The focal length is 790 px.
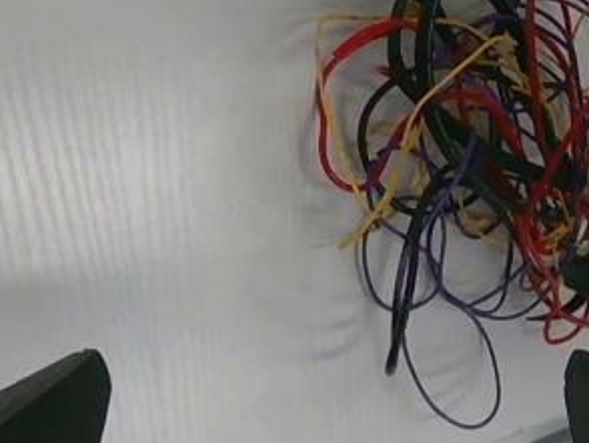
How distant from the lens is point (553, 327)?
38.8 centimetres

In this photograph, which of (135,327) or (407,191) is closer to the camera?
(135,327)

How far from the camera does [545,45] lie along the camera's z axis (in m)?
0.36

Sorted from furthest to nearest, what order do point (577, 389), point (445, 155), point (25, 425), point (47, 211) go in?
point (445, 155) > point (47, 211) > point (577, 389) > point (25, 425)

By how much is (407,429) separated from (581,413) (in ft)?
0.70

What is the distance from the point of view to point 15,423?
0.11 metres

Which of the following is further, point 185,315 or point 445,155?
point 445,155

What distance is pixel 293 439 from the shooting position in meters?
0.31

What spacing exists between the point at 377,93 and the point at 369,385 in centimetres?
12.1

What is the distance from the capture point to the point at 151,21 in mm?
267

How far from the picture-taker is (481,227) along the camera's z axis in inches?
13.94

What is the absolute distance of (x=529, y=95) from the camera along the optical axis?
327 mm

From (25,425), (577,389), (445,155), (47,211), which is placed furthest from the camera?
(445,155)

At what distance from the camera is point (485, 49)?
1.075 ft

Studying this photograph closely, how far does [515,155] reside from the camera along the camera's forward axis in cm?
32.9

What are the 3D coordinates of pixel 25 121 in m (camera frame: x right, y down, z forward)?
(-0.085, -0.030, 0.247)

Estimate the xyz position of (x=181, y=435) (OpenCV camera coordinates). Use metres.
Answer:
(-0.044, 0.079, 0.280)

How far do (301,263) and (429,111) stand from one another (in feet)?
0.26

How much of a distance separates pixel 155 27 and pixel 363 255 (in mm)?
120

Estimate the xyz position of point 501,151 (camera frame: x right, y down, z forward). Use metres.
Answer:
(0.084, -0.028, 0.324)

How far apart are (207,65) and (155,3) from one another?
0.03m
